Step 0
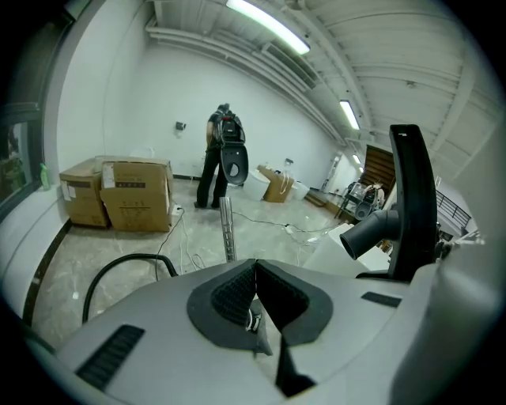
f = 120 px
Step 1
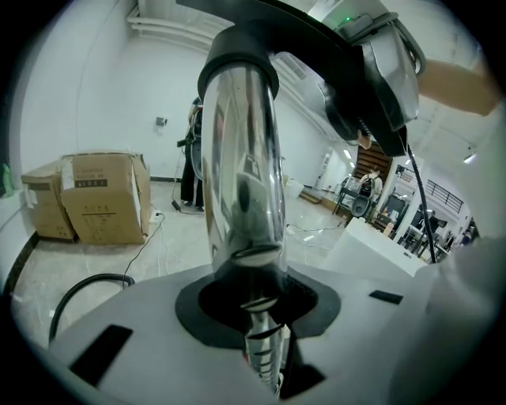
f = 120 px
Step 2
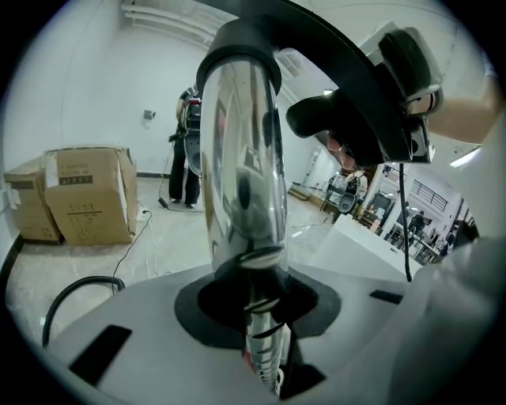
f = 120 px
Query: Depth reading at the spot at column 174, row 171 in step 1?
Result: roughly 189 centimetres
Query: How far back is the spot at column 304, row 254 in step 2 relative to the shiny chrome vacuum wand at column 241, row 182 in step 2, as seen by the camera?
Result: roughly 117 centimetres
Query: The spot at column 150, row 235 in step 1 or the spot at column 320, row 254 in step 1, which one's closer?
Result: the spot at column 150, row 235 in step 1
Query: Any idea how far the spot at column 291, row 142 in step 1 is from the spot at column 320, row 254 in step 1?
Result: roughly 301 centimetres
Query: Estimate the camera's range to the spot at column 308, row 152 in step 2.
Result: roughly 437 centimetres
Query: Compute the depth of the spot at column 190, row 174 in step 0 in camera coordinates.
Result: roughly 225 centimetres
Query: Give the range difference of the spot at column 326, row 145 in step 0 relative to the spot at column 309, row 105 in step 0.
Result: roughly 159 centimetres
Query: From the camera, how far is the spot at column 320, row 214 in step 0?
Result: roughly 307 centimetres
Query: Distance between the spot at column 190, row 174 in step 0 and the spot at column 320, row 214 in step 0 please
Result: roughly 338 centimetres
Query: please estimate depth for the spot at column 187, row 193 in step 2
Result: roughly 134 centimetres
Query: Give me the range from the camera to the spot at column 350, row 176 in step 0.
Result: roughly 534 centimetres
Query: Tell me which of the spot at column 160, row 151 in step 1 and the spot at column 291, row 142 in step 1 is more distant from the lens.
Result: the spot at column 291, row 142 in step 1
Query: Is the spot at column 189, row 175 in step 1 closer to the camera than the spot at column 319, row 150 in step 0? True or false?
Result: true
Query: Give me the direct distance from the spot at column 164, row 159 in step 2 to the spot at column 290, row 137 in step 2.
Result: roughly 338 centimetres
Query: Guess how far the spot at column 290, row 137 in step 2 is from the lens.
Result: roughly 338 centimetres
